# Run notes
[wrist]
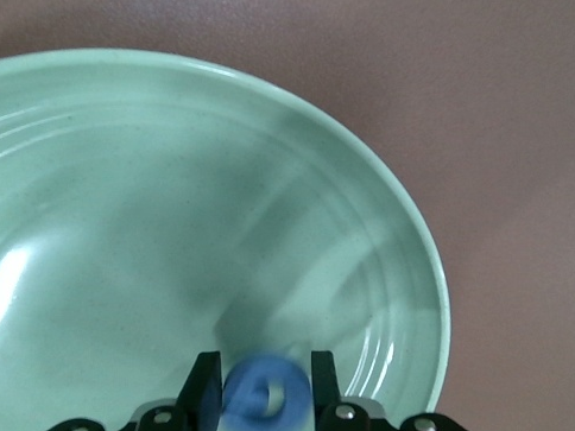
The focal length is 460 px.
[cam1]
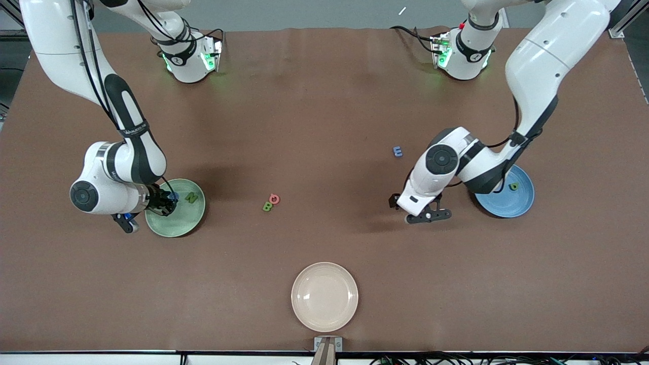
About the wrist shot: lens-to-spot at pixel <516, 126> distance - 15.7 centimetres
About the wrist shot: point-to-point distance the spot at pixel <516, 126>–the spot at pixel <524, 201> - 2.9 centimetres
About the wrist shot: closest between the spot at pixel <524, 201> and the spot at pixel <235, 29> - the spot at pixel <235, 29>
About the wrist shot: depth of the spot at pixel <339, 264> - 15.7 centimetres
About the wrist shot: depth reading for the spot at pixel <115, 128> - 12.8 centimetres
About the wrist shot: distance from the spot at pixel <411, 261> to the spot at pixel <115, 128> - 9.6 centimetres
